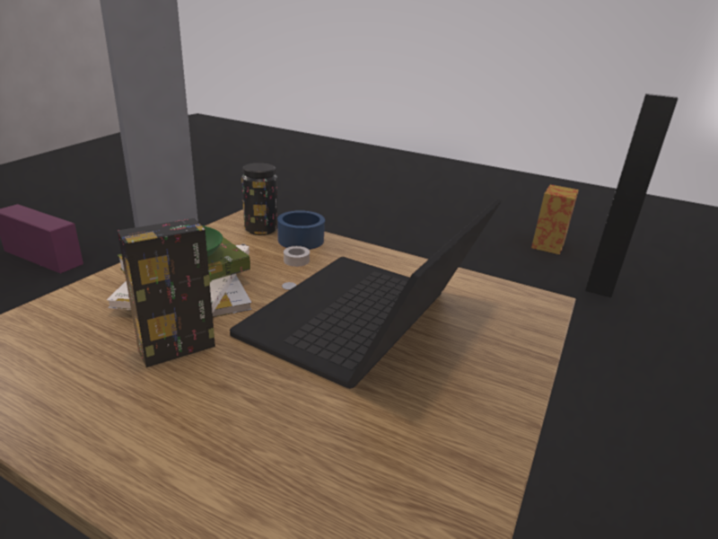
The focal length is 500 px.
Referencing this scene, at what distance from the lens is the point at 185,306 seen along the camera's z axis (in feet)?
2.093

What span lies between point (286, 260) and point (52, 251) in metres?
2.164

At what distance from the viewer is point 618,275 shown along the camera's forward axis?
8.709 ft

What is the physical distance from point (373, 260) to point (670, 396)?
1.694m

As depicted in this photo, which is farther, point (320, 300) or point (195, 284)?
point (320, 300)

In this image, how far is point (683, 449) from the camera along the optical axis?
1.751m

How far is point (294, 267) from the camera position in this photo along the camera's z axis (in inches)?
36.24

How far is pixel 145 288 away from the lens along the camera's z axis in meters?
0.598

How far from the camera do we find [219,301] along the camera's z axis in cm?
77.0

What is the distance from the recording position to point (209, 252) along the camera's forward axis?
779mm

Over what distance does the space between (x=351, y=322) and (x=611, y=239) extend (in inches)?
90.58

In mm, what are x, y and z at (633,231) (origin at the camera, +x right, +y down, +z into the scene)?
(1402, -195, 2540)

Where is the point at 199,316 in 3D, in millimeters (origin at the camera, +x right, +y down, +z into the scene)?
(-210, 62, 656)

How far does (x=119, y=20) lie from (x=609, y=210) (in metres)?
2.516

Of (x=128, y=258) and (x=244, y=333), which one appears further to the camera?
(x=244, y=333)

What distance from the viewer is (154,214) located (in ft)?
8.808

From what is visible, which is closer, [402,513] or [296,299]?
[402,513]
